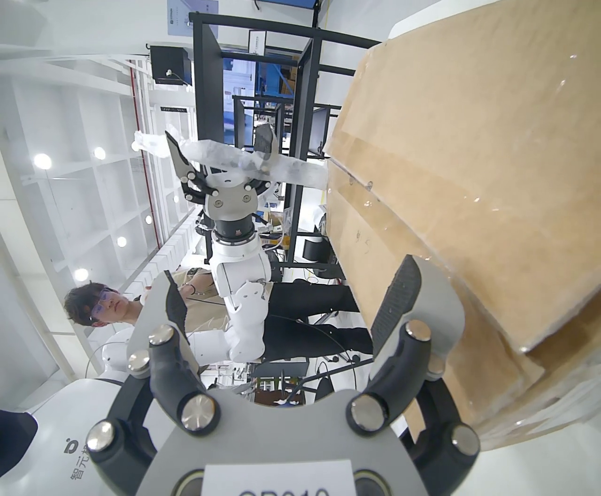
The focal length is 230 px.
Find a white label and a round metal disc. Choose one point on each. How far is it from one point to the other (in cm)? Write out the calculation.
White label: pixel (313, 477), depth ≈ 4.6 cm
Round metal disc: pixel (101, 434), depth ≈ 5.8 cm
Offset across the image ≈ 5.5 cm
Depth offset = 5.8 - 4.6 = 1.2 cm
Distance = √(offset across the image² + depth offset²) = √(5.5² + 1.2²) = 5.6 cm
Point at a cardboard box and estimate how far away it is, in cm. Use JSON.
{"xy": [474, 171], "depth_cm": 10.1}
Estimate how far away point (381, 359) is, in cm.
7.4
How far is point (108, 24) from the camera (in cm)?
255.2
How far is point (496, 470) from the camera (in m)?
0.218
